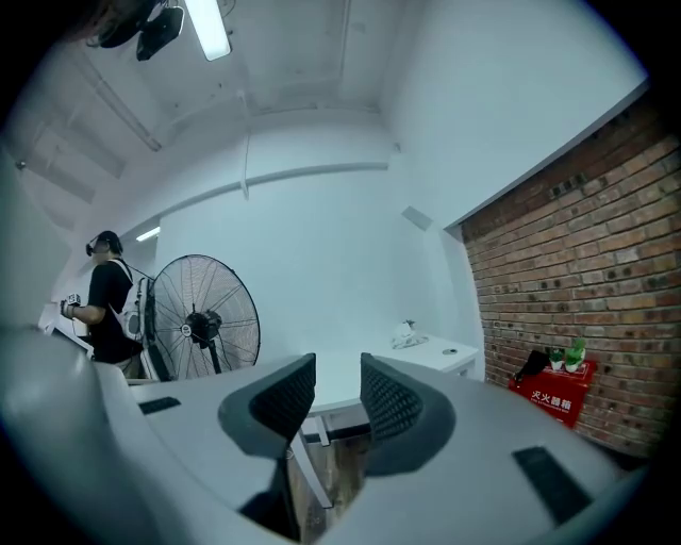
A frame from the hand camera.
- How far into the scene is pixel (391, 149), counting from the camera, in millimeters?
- Around 1214 mm
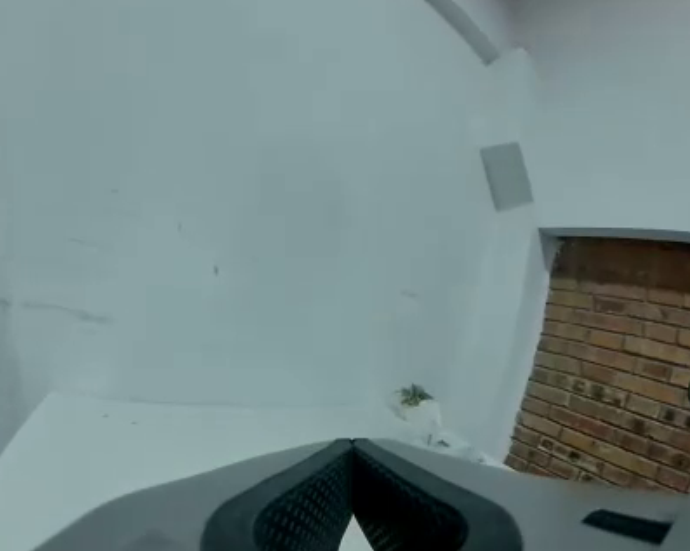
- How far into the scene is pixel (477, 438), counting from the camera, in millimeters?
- Around 700 mm
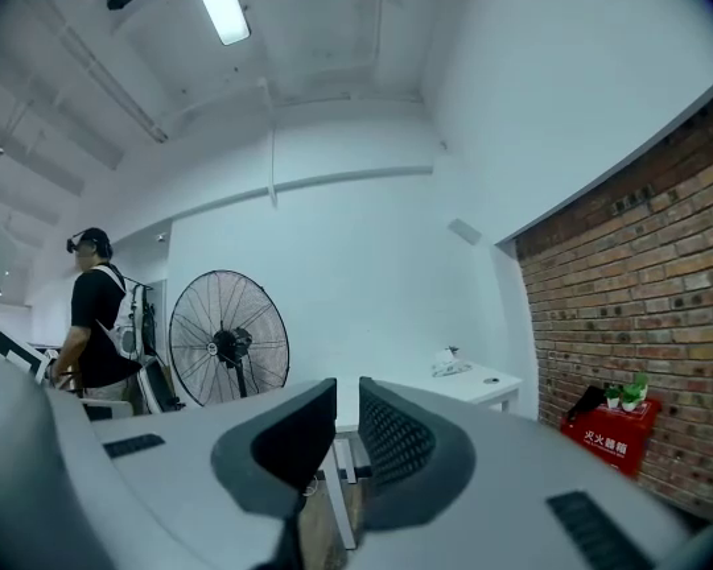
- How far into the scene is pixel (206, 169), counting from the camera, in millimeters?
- Around 1298 mm
